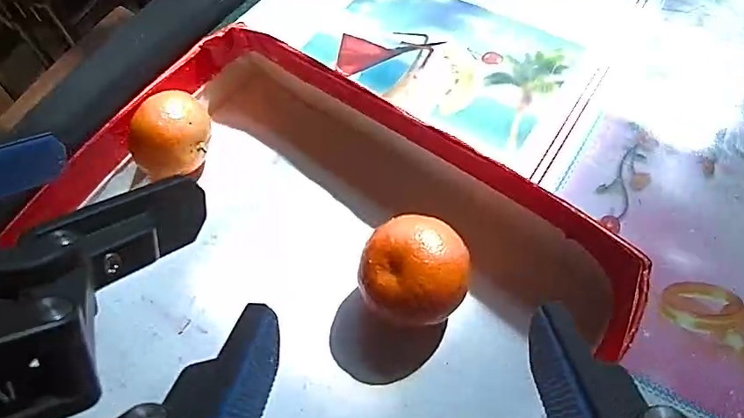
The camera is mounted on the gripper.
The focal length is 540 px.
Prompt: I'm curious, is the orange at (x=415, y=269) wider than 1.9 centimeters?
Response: yes

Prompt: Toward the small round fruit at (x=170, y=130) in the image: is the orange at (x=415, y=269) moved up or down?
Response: up

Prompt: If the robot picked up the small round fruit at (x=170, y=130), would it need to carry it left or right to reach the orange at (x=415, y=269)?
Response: right

